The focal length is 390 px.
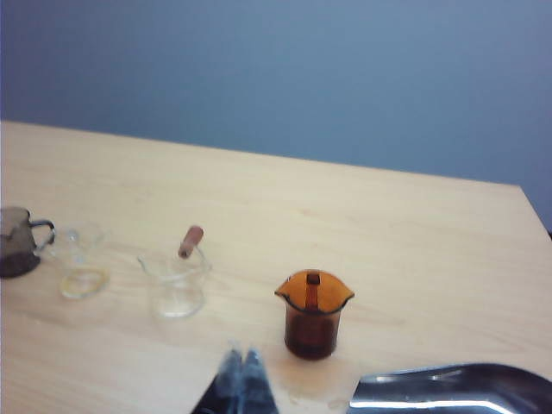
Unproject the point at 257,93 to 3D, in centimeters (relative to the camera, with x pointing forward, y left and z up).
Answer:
(73.4, 4.4, 21.0)

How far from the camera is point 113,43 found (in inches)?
29.20

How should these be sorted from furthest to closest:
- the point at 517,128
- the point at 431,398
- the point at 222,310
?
1. the point at 517,128
2. the point at 222,310
3. the point at 431,398

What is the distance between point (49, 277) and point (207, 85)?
44.4 centimetres

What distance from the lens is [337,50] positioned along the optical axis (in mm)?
677

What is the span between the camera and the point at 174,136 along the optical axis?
0.809 meters

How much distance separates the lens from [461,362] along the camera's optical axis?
0.370 meters

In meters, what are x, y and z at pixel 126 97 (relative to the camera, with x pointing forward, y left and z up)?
(0.791, 0.310, 0.216)

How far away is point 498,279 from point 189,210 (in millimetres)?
421

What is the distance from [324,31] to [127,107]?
420 millimetres

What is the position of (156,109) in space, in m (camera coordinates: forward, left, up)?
(0.789, 0.250, 0.192)

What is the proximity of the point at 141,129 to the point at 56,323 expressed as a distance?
0.511 meters

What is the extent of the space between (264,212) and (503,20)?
474 millimetres

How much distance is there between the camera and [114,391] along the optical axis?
1.089 ft

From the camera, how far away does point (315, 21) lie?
2.160 ft

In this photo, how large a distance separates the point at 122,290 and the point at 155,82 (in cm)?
46.9

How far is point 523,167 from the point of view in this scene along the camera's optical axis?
0.697 m

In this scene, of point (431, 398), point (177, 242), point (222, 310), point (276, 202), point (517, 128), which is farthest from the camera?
point (517, 128)

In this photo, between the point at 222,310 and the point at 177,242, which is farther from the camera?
the point at 177,242

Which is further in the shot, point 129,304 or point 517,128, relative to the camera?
point 517,128

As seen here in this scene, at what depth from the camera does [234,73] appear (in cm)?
72.4

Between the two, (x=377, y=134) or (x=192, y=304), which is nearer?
(x=192, y=304)

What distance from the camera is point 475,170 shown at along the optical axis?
72.3cm
